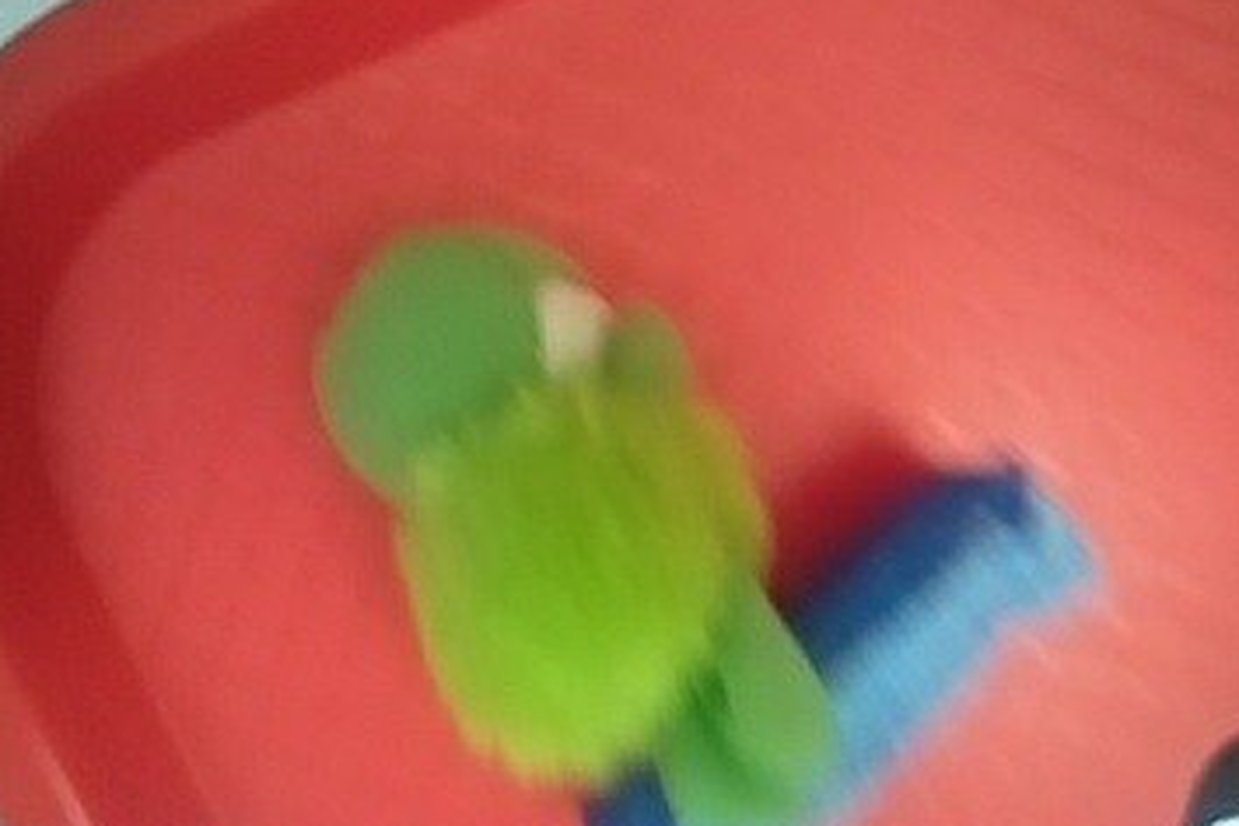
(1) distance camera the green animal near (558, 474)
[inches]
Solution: 4.7 in
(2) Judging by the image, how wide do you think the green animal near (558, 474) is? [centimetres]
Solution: 3.9 cm
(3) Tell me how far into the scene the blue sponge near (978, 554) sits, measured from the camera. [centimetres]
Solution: 13.2 cm
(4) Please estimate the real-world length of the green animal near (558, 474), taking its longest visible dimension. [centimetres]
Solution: 7.0 cm
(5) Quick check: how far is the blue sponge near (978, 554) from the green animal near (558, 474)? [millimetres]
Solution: 48 mm
